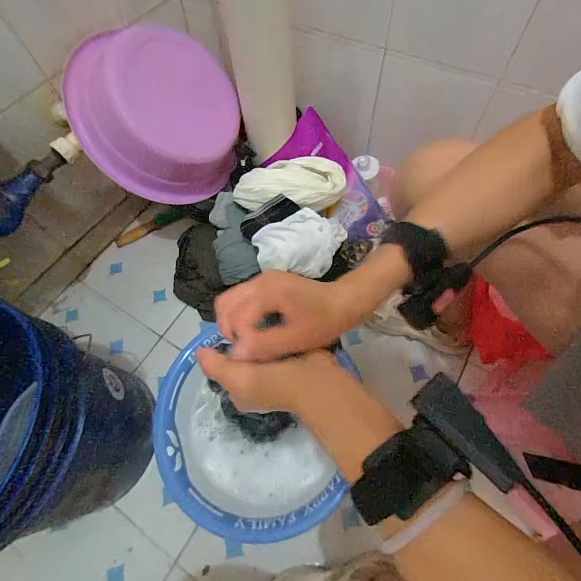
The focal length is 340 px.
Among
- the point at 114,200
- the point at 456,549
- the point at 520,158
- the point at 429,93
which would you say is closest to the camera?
the point at 456,549

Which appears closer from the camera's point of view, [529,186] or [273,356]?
[273,356]

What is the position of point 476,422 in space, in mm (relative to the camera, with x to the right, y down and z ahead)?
(119, 85, 215)

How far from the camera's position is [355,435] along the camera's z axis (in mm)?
213

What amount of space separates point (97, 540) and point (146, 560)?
116 millimetres

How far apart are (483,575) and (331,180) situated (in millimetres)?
620

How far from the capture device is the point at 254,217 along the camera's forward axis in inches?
25.65

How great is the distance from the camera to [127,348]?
75.7 centimetres

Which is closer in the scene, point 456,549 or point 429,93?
point 456,549

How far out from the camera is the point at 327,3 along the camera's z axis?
576mm

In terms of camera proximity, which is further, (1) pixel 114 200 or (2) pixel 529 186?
(1) pixel 114 200

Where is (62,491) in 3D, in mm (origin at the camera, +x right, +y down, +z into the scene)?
(-317, 279, 469)

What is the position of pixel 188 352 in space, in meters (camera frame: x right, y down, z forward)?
(-0.193, 0.117, 0.637)

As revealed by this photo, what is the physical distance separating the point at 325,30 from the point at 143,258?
62.9cm

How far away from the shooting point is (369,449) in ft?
0.678

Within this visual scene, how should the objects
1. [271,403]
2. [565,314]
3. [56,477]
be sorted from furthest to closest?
1. [56,477]
2. [565,314]
3. [271,403]

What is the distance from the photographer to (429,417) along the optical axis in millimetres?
220

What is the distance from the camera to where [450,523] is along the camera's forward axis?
178 mm

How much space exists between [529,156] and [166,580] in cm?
81.7

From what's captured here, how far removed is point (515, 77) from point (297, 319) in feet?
1.865

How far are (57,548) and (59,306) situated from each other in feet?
1.619

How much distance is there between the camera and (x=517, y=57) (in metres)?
0.501

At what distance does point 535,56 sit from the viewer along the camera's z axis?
492 millimetres
